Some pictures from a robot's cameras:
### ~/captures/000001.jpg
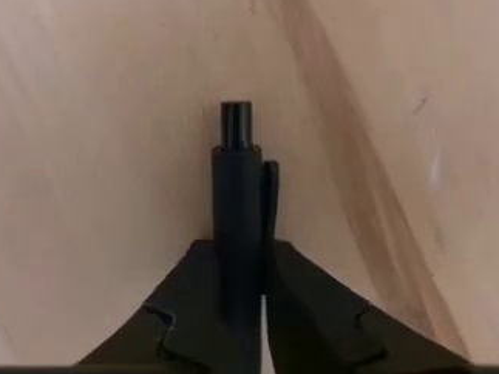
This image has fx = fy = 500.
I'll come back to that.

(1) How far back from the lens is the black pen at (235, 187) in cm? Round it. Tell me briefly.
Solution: Approximately 9 cm.
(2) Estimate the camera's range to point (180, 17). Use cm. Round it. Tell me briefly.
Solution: It's roughly 9 cm from the lens.
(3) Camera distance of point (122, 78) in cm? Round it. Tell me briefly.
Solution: Looks like 9 cm.
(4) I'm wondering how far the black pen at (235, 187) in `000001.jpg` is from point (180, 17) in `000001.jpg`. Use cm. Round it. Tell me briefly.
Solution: Straight line: 3 cm.
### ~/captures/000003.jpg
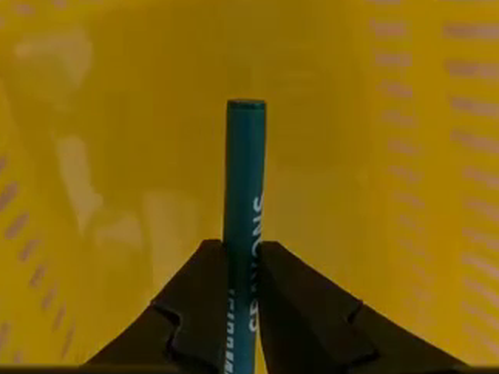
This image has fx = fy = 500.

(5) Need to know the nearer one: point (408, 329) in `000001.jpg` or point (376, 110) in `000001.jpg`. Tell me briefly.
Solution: Point (408, 329) in `000001.jpg` sits closer.
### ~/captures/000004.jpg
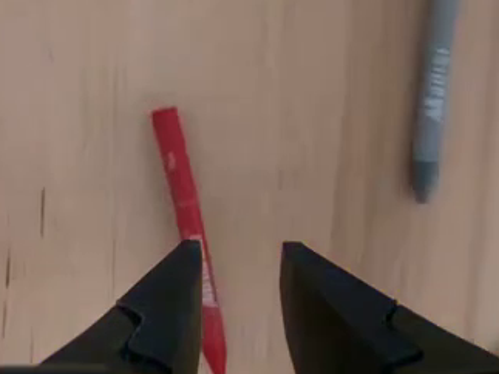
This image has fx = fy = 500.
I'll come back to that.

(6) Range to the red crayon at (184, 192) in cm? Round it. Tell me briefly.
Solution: 15 cm, roughly.
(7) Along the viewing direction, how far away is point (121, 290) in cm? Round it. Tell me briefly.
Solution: It's 15 cm away.
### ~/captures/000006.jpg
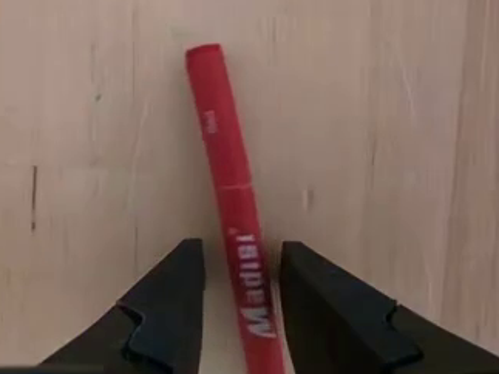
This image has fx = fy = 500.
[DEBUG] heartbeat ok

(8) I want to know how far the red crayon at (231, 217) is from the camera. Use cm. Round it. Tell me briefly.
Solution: About 10 cm.
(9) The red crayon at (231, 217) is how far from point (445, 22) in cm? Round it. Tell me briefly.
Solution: Roughly 6 cm.
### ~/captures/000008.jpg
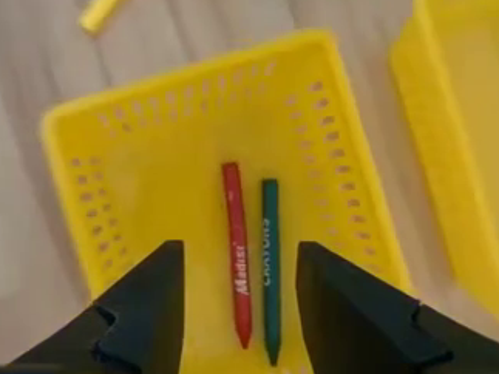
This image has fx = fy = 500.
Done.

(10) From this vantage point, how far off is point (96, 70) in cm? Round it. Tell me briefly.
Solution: Approximately 23 cm.
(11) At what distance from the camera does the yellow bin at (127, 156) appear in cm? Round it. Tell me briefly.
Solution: 23 cm.
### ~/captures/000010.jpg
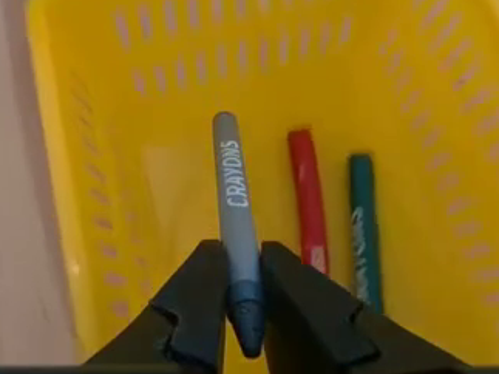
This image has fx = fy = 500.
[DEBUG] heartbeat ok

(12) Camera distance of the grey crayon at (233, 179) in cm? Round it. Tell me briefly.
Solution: About 12 cm from the camera.
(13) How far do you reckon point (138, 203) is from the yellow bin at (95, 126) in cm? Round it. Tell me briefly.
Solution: That's roughly 3 cm.
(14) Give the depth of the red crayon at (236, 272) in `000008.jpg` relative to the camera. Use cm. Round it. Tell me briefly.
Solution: The depth is 23 cm.
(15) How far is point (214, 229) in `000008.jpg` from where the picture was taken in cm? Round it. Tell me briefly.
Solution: 24 cm.
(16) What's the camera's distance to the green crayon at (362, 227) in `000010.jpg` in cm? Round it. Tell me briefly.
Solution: The green crayon at (362, 227) in `000010.jpg` sits about 16 cm away.
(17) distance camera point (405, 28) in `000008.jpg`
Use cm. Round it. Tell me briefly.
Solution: That's 22 cm.
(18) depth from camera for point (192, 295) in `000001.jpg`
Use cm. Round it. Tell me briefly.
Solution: I'd estimate 8 cm.
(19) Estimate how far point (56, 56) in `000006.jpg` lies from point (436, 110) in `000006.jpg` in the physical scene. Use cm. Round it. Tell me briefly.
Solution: About 8 cm apart.
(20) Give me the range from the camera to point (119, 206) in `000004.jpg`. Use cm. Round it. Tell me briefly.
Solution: Somewhere near 15 cm.
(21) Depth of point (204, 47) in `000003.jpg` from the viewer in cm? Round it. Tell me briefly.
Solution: 12 cm, roughly.
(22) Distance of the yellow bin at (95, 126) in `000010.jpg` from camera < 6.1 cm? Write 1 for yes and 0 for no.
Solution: 0
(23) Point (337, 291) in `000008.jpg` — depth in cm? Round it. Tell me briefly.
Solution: Point (337, 291) in `000008.jpg` sits about 9 cm away.
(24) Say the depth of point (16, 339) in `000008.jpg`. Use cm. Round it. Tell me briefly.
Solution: I'd say 23 cm.
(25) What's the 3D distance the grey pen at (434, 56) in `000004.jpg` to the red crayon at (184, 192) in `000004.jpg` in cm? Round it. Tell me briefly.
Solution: Roughly 9 cm.
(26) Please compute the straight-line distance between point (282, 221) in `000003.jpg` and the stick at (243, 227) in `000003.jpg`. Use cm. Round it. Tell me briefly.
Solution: ~4 cm
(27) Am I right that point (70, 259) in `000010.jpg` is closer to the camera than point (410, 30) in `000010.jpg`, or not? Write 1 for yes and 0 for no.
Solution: 1
